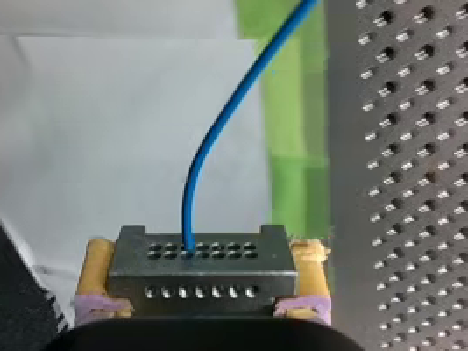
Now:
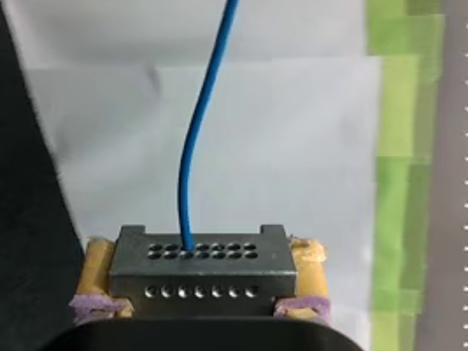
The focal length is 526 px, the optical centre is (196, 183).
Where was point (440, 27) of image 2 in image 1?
[321, 0]
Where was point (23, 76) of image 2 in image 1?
out of view
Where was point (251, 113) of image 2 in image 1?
[129, 96]
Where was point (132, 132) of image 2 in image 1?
[15, 109]
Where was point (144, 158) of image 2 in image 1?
[33, 138]
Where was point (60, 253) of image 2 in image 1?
out of view
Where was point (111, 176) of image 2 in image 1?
[5, 153]
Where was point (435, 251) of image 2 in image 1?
[340, 263]
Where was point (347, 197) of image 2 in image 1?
[241, 196]
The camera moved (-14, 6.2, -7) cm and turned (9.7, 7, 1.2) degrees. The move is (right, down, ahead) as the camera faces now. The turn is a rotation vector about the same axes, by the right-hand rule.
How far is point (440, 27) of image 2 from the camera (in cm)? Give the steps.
Match in image 1: (321, 0)
Lens distortion: small
Without the rotation = (321, 0) rotated by (-9.7, -7, -1.2) degrees = (248, 96)
Shift in x = 248 − 440 = -192 px
Pixels from centre = 248 − 196 = 52 px
Depth = (focal length × move right − pixels from centre × move ahead) ÷ shift = (526 × (-14) − 52 × (-7)) ÷ (-192) = (-7364 − (-364)) ÷ (-192) = -7000 ÷ (-192) = 36.5 cm
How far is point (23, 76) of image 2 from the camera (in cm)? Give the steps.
Match in image 1: out of view, so can't triangulate
Estimated depth ≈ 48.8 cm
